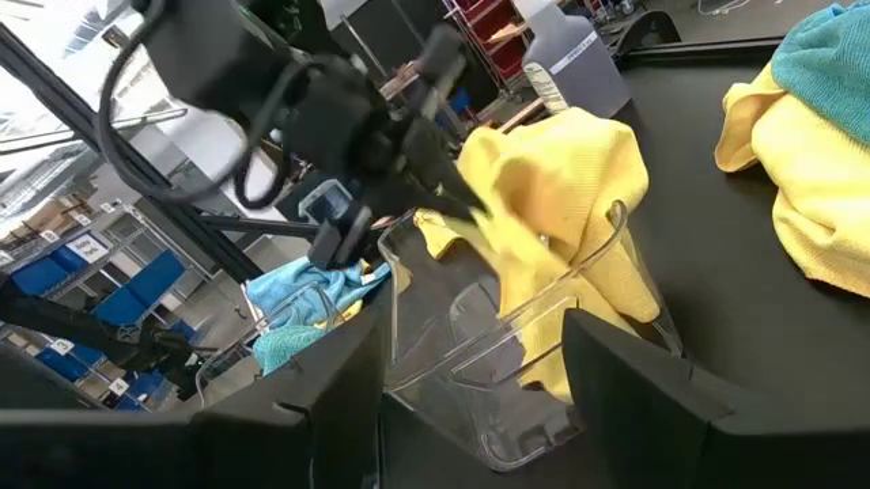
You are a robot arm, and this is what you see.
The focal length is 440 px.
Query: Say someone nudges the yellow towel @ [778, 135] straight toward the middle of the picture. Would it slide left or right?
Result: Left
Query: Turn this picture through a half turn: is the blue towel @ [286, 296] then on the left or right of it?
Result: Right
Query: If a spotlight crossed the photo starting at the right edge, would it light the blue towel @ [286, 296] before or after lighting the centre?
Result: After
